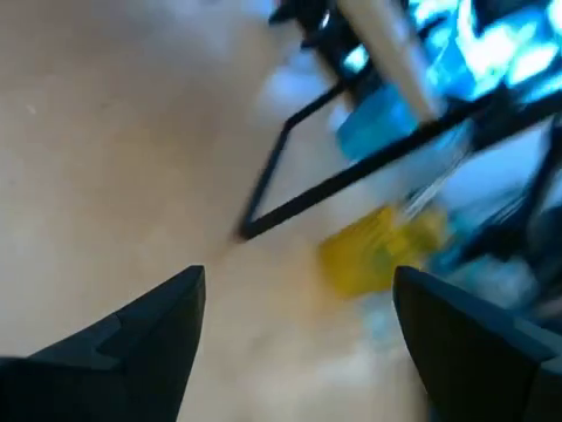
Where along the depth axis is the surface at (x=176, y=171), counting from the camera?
about 24.2cm

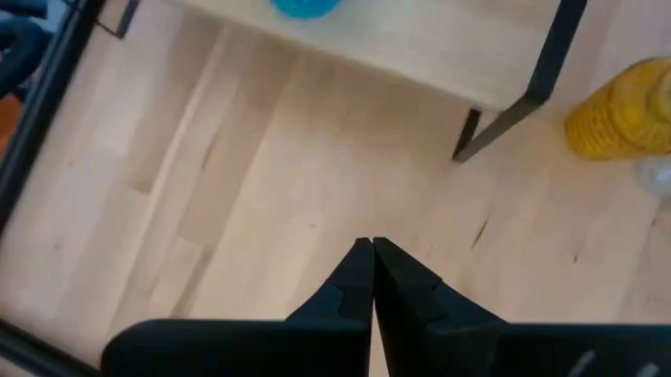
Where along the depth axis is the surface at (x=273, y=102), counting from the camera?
about 35.9cm

